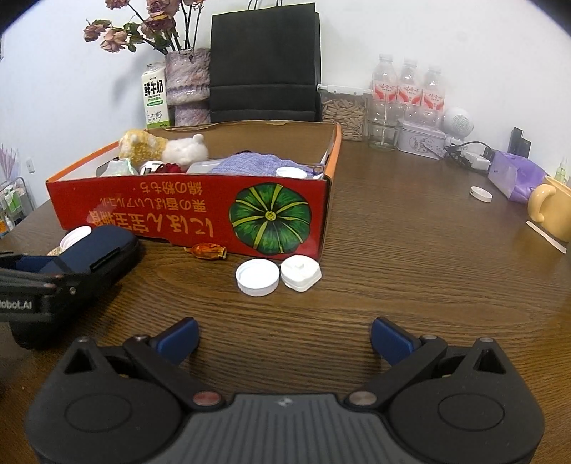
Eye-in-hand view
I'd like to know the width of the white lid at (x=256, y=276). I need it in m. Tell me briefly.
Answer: About 0.031 meters across.
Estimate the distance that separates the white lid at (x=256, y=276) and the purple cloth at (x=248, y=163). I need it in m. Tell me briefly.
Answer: About 0.133 meters, straight-line.
